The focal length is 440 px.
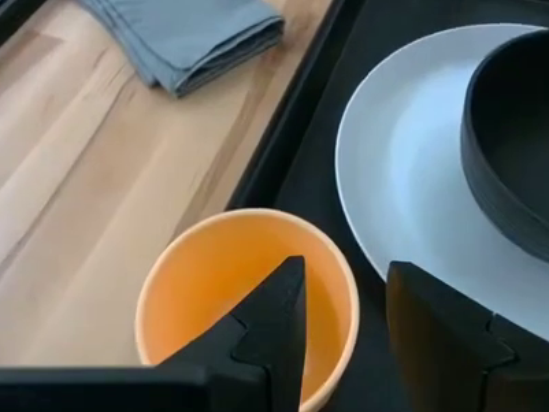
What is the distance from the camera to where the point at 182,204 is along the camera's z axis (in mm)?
308

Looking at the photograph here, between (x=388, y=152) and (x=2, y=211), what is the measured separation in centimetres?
26.8

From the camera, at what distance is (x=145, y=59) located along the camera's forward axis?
363 mm

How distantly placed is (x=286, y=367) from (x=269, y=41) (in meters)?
0.34

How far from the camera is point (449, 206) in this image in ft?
0.93

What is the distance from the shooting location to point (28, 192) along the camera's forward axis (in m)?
0.32

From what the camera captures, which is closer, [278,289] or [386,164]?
[278,289]

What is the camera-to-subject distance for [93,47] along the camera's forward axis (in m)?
0.39

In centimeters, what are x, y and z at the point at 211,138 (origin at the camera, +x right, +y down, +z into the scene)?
(-4.6, -5.0, 33.3)

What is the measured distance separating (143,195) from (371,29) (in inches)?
9.19

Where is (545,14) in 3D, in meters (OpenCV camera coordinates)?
(0.239, -0.169, 0.368)

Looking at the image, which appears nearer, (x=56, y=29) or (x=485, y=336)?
(x=485, y=336)

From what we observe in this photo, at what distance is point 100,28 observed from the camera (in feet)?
1.32

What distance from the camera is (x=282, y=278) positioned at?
0.09 metres

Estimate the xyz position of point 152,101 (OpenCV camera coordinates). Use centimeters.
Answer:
(-9.5, -8.2, 35.4)

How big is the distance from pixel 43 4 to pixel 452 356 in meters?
0.48

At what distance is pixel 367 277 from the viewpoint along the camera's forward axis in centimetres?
26.8

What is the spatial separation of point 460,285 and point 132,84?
0.29 meters

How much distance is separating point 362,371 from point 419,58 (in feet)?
0.74

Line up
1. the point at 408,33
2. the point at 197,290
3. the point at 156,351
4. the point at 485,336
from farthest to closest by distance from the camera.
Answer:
the point at 408,33
the point at 197,290
the point at 156,351
the point at 485,336

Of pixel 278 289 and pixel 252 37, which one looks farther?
pixel 252 37

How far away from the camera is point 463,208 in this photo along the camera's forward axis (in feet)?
0.92

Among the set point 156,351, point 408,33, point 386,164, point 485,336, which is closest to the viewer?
point 485,336
